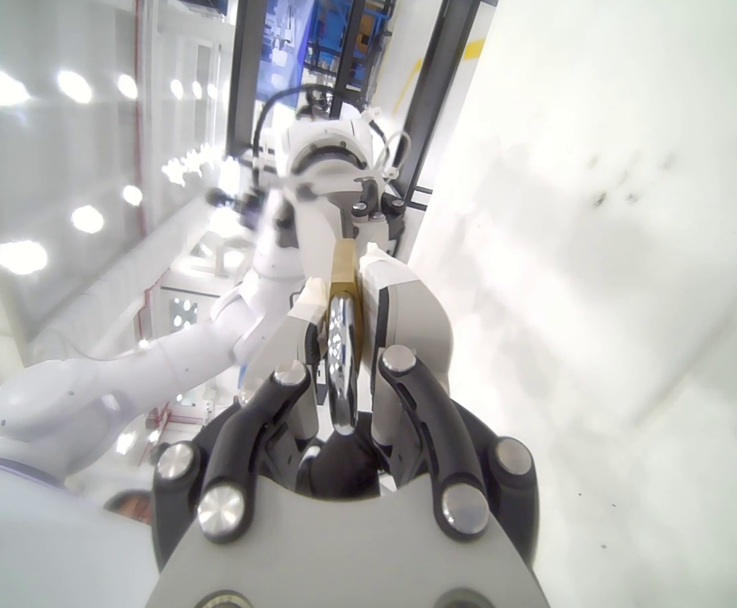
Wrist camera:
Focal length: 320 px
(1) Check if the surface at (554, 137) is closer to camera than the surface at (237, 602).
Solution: No.
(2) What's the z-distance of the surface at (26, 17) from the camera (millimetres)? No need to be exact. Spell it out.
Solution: Two thousand three hundred twenty-eight millimetres.
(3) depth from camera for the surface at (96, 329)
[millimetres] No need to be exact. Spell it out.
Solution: Three thousand nine hundred forty-one millimetres.
